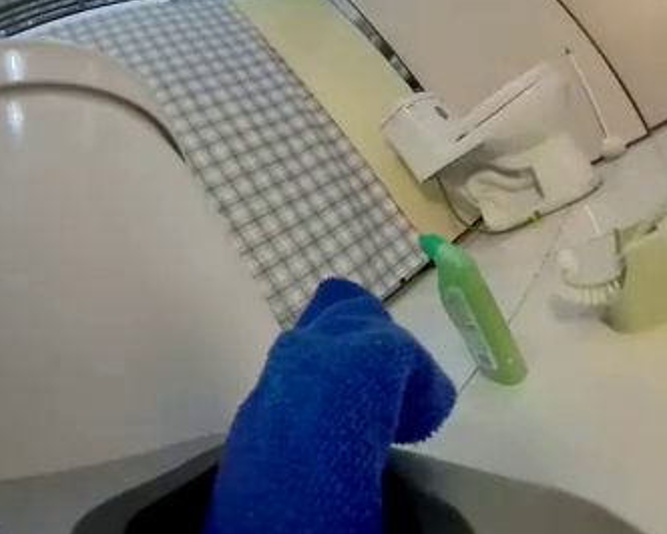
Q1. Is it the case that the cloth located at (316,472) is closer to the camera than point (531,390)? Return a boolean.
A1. true

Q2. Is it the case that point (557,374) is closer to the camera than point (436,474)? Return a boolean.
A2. false

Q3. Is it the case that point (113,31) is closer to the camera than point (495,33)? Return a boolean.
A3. true

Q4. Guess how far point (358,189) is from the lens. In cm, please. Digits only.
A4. 109.8

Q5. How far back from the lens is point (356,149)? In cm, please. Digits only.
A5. 113.2

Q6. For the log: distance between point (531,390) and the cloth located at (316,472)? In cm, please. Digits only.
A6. 37.8

